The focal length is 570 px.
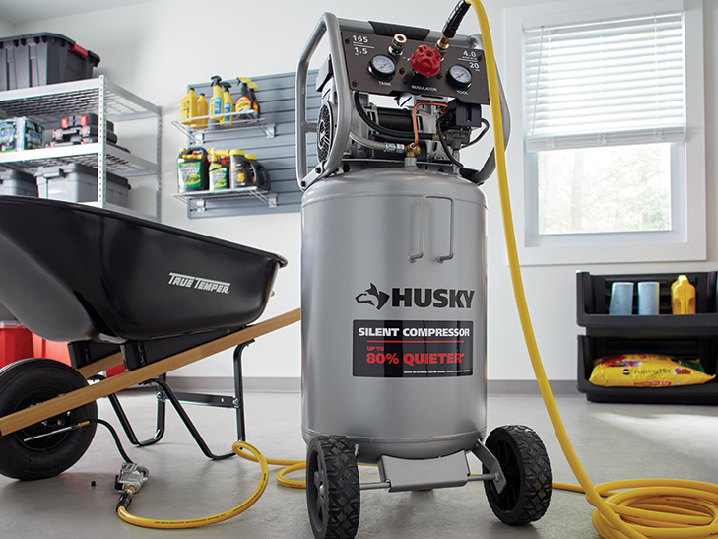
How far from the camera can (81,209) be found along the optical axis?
1.38 metres

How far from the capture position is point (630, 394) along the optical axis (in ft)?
9.57

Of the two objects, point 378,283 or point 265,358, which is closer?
point 378,283

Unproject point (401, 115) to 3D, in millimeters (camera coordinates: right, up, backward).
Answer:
(99, 352, -1311)

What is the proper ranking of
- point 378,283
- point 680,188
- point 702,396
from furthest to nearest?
1. point 680,188
2. point 702,396
3. point 378,283

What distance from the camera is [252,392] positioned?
3787mm

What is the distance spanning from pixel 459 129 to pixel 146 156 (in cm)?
350

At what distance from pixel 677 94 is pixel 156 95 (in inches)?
140

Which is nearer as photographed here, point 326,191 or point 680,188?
point 326,191

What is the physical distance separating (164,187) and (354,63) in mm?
3345

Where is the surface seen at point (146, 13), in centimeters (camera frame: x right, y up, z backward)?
(-158, 191, -438)

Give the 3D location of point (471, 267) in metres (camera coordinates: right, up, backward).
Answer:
(0.25, 0.00, -1.27)

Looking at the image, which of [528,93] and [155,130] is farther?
[155,130]

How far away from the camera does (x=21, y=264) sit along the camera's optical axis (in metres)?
1.43

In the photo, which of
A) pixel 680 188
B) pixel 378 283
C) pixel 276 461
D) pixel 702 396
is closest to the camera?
pixel 378 283

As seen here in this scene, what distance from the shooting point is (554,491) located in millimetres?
1418

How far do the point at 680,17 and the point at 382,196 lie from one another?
10.3ft

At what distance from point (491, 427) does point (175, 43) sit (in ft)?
11.7

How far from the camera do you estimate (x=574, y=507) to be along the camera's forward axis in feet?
4.22

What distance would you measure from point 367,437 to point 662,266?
274 centimetres

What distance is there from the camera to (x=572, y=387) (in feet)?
10.9

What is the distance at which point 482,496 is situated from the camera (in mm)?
1416

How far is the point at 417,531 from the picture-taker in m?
1.17
